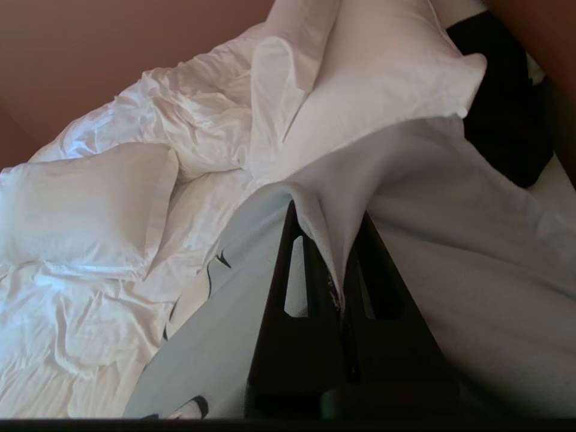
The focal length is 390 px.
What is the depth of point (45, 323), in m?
1.011
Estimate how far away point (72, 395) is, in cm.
79.2
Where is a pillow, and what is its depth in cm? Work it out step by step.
Location: (80, 209)
Endpoints: (77, 275), (87, 156)
Span in pixels = √((87 − 77)² + (275 − 156)²) = 119 px
Actual span ≈ 35.8 cm
Distance from the camera = focal length × actual span / span in pixels = 390 × 35.8 / 119 = 117.3 cm
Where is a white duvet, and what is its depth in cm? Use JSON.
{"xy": [37, 341], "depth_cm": 97.7}
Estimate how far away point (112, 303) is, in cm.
95.0
